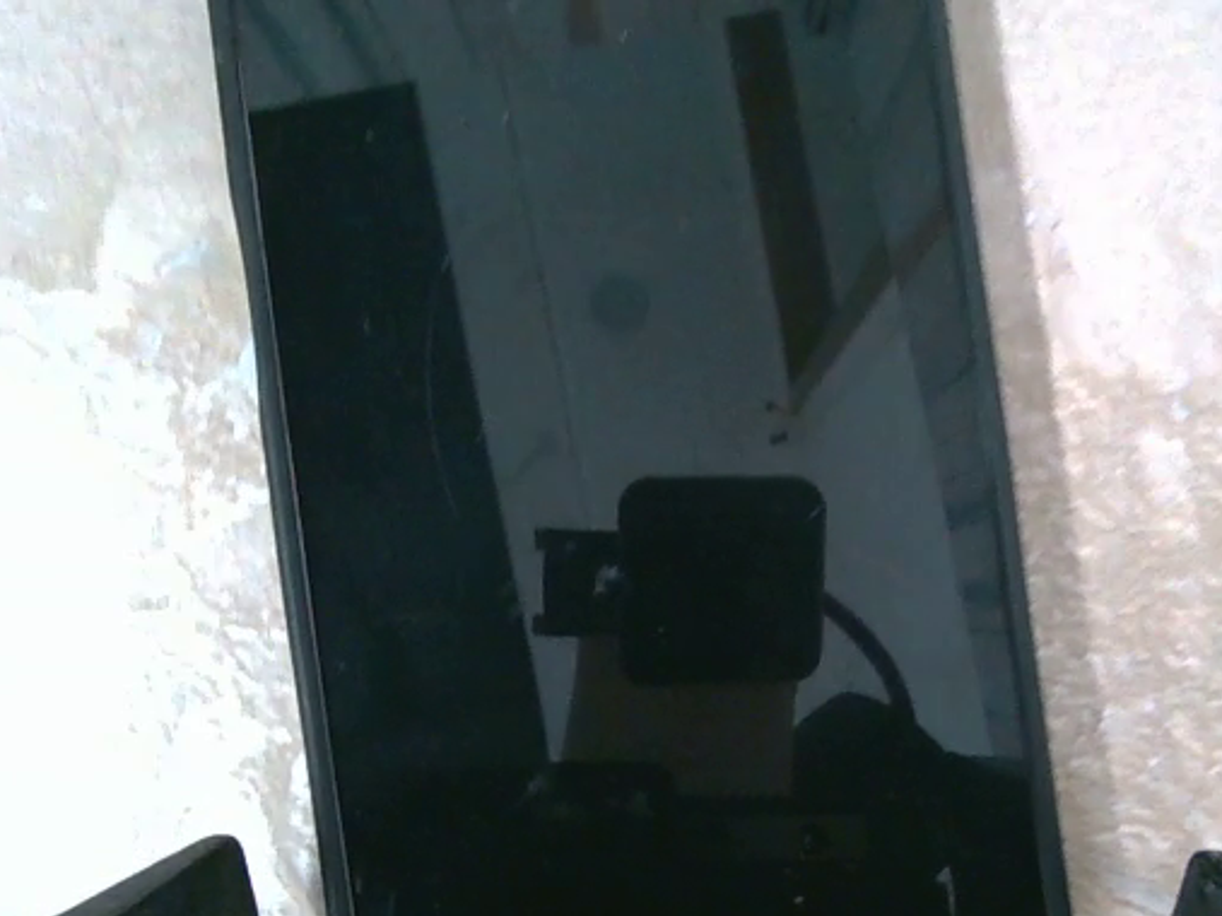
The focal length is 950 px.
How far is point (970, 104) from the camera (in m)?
0.105
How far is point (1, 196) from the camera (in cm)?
10.3
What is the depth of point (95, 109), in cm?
10.3
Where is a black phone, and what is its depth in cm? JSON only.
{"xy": [692, 866], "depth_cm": 9.7}
